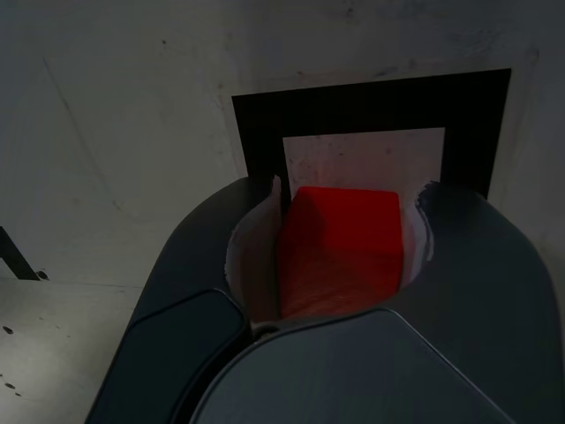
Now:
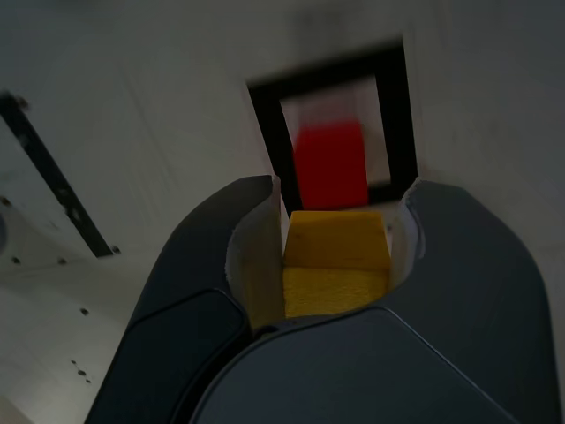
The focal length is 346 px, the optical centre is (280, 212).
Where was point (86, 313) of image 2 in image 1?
[11, 332]
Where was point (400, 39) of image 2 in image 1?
[507, 64]
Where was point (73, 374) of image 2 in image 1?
[0, 385]
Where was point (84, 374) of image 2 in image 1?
[12, 387]
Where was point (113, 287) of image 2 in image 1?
[42, 313]
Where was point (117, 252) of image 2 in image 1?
[45, 278]
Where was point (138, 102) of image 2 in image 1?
[63, 95]
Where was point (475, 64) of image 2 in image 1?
out of view
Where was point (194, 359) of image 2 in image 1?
on the gripper
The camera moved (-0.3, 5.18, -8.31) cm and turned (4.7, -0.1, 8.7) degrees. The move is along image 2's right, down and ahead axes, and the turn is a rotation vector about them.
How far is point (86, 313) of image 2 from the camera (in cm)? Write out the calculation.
In image 1: (11, 332)
Lens distortion: small
Without the rotation = (11, 332) rotated by (-4.7, 0.1, -8.7) degrees = (26, 406)
Parallax in y = 406 - 313 = 93 px
Pixels from centre = 406 - 212 = 194 px
Depth = (focal length * move down - pixels from centre * move ahead) / parallax = (346 * 5.18 - 194 * (-8.31)) / 93 = (1792.28 - (-1612.14)) / 93 = 3404.42 / 93 = 36.6 cm
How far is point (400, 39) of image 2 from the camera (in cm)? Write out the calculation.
In image 1: (507, 64)
Lens distortion: small
Without the rotation = (507, 64) rotated by (-4.7, 0.1, -8.7) degrees = (478, 65)
Parallax in x = 478 - 400 = 78 px
Pixels from centre = 478 - 280 = 198 px
Depth = (focal length * move right - pixels from centre * move ahead) / parallax = (346 * (-0.3) - 198 * (-8.31)) / 78 = (-103.8 - (-1645.38)) / 78 = 1541.58 / 78 = 19.8 cm
